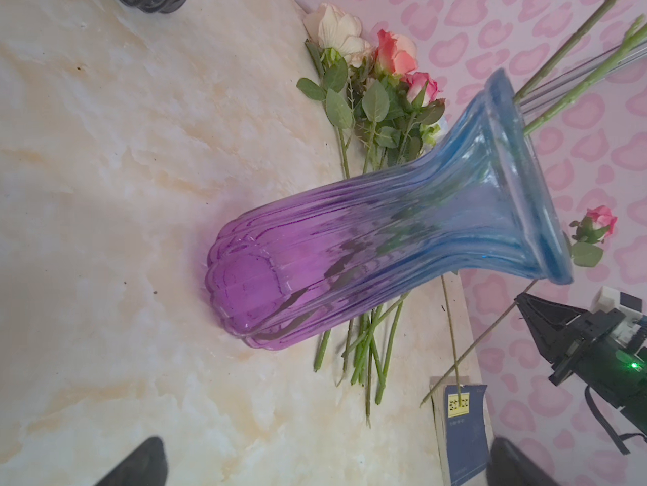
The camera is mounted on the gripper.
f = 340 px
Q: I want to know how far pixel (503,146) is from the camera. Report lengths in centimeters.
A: 13
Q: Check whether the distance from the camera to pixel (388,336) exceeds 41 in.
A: No.
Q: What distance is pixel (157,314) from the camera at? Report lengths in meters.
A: 0.23
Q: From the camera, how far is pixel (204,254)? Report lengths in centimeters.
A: 27
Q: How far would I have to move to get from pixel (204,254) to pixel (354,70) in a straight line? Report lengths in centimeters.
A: 41
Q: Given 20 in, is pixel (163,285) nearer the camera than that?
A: Yes.
